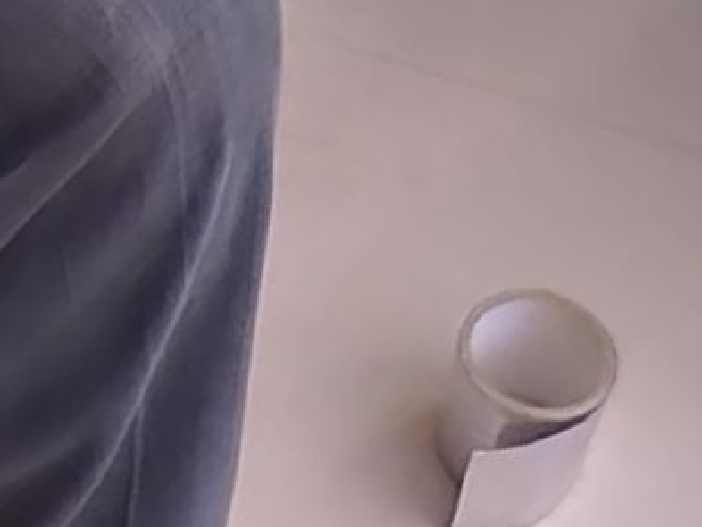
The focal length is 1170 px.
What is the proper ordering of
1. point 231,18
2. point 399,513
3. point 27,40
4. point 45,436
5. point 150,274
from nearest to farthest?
point 27,40 → point 231,18 → point 150,274 → point 45,436 → point 399,513

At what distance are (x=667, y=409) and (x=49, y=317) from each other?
0.54 meters

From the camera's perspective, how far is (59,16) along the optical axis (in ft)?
0.93

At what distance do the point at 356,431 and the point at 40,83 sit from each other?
19.33 inches

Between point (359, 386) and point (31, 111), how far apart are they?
0.50 metres

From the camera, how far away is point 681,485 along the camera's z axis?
2.399 ft

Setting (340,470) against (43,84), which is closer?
(43,84)

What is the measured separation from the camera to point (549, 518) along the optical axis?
2.338 feet

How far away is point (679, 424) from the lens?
2.560 ft

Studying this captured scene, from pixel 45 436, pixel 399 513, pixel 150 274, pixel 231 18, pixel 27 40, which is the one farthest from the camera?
pixel 399 513

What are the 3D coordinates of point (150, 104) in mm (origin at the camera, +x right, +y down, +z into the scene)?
(-52, -41, 300)

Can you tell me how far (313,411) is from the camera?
761 mm

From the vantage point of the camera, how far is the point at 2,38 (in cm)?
28.0

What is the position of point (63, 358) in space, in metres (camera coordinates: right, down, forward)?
(-0.088, 0.029, 0.359)

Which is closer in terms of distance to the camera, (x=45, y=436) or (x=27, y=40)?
(x=27, y=40)

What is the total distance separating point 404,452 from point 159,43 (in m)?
0.48

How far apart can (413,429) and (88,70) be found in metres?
0.49

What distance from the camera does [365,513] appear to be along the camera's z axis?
2.342 feet

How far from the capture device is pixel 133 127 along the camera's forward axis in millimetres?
303

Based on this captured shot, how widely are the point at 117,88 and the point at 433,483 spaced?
47.5 cm

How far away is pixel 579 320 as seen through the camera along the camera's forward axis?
69.0cm

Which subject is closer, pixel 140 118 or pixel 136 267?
pixel 140 118

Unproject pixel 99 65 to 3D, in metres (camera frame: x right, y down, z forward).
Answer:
(-0.063, -0.049, 0.290)
